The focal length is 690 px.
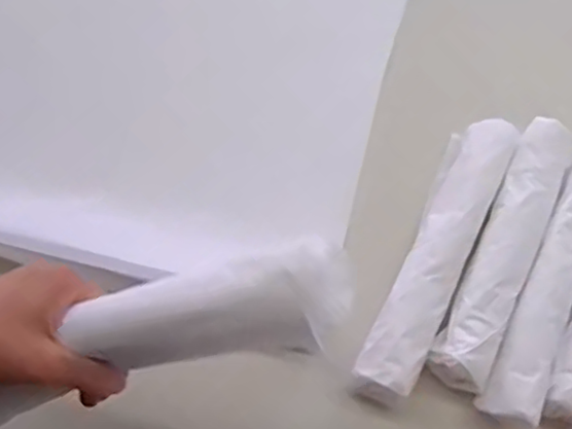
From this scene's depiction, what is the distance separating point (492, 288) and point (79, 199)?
0.460 m

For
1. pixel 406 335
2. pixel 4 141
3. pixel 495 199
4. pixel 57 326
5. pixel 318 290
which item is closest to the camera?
pixel 318 290

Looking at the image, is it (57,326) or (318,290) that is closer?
(318,290)

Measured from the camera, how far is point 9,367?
0.408 metres

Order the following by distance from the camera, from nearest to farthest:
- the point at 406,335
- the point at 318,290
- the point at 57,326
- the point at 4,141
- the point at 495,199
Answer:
the point at 318,290 → the point at 57,326 → the point at 406,335 → the point at 495,199 → the point at 4,141

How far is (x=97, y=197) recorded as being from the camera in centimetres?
78.7

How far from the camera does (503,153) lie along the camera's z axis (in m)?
0.628

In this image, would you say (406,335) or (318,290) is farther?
(406,335)

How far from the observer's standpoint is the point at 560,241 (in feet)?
1.945

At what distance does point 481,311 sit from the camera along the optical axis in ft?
1.847

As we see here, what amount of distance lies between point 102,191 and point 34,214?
0.075 metres

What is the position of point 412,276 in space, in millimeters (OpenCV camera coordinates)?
(105, 52, 576)

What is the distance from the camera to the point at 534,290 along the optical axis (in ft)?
1.895

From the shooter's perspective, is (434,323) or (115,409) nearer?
(434,323)

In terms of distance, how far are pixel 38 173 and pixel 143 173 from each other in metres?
0.112

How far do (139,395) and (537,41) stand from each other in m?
0.600

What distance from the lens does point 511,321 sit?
57.2 centimetres

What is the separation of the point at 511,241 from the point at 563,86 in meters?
0.322

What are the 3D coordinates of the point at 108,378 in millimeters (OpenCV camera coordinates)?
(-111, 103, 443)

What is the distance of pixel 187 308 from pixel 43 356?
3.62 inches

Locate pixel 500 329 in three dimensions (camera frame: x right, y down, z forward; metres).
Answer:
(0.174, 0.094, 0.557)

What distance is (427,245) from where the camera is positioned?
0.588 meters

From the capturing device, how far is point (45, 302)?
41.6 centimetres
